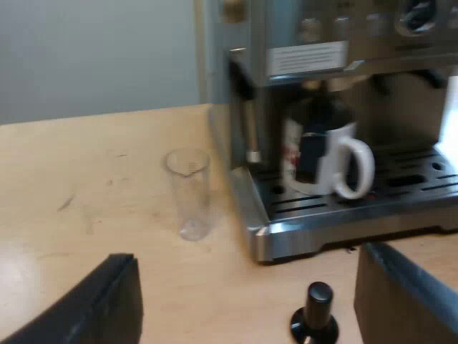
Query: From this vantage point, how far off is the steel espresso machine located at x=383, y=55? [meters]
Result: 0.400
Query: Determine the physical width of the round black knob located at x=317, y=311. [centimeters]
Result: 2.3
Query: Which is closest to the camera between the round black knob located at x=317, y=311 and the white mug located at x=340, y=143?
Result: round black knob
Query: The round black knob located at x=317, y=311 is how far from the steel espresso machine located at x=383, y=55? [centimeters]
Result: 24.3
